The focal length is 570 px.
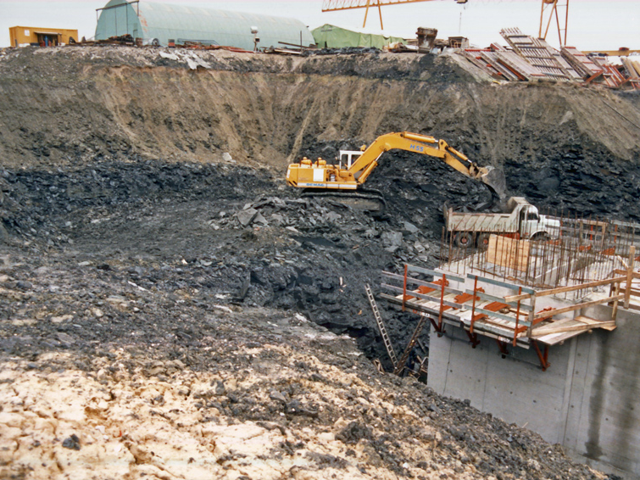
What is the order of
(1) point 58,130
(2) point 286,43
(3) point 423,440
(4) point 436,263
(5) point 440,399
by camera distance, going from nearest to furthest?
1. (3) point 423,440
2. (5) point 440,399
3. (4) point 436,263
4. (1) point 58,130
5. (2) point 286,43

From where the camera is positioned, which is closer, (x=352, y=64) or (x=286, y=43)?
(x=352, y=64)

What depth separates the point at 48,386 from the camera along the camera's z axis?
609 cm

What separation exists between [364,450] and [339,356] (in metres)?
2.97

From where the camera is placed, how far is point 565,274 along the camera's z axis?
11482mm

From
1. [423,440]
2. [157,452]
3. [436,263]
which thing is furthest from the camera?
[436,263]

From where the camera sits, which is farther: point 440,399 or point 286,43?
point 286,43

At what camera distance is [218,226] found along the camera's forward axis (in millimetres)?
16907

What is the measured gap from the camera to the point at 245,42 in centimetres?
3527

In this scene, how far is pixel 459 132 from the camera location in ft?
81.0

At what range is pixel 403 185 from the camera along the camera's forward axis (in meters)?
22.2

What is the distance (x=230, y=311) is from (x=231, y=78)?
70.2ft

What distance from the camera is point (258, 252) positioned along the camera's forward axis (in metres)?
14.5

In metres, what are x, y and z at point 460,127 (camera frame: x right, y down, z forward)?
(6.13, -4.89, 24.81)

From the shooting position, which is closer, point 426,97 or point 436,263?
point 436,263

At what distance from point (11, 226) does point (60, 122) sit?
871cm

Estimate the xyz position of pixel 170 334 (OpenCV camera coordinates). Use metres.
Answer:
(-2.22, 1.41, 8.52)

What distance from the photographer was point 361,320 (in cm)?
1407

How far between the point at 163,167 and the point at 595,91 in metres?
19.3

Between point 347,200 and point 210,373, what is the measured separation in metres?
13.5

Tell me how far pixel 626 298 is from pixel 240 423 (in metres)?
7.26

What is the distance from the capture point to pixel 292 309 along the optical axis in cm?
1367

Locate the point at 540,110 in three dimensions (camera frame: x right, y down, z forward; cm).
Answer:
(957, -561, 2472)
